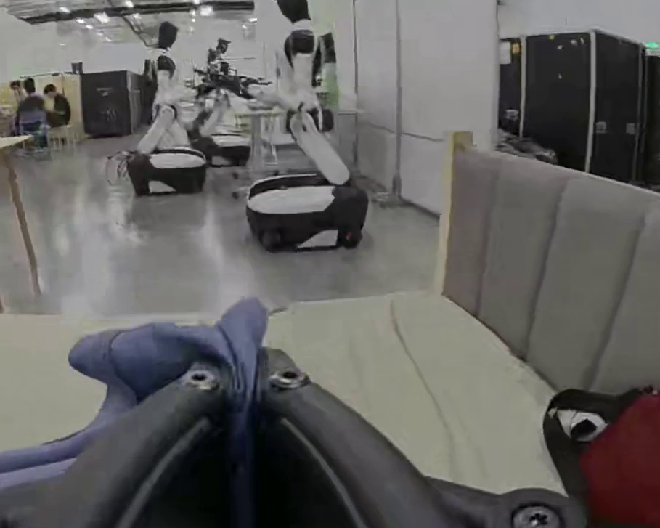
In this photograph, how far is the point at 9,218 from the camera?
275.5cm

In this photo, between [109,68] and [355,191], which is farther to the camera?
[109,68]

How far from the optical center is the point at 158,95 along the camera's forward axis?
3080 millimetres

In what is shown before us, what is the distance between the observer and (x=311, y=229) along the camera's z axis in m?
2.293

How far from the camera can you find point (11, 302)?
161.1 cm

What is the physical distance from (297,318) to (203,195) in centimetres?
288.5

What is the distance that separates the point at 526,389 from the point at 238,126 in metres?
4.625

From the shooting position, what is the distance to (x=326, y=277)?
209.9 centimetres

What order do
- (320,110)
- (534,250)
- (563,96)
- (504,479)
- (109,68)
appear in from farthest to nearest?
(109,68), (563,96), (320,110), (534,250), (504,479)

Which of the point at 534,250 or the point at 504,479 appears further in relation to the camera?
the point at 534,250

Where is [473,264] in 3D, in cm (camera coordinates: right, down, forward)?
(30.6, 0.8, 86.1)

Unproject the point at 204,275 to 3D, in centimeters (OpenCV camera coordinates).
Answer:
(-64.1, 7.1, 206.2)

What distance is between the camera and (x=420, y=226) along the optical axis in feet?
9.192

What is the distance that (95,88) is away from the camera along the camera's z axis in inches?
247.03

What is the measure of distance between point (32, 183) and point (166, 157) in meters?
2.087

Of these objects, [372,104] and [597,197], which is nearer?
[597,197]

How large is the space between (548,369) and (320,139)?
6.257 feet

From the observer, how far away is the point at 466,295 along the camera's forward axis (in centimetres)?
89.2

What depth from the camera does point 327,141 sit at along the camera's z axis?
230.3cm

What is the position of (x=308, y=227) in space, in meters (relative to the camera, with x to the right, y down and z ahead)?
(-0.119, -0.200, 2.279)

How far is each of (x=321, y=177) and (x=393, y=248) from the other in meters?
0.603

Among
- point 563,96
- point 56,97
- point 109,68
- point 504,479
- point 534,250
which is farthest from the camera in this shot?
point 109,68

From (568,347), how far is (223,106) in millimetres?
4540
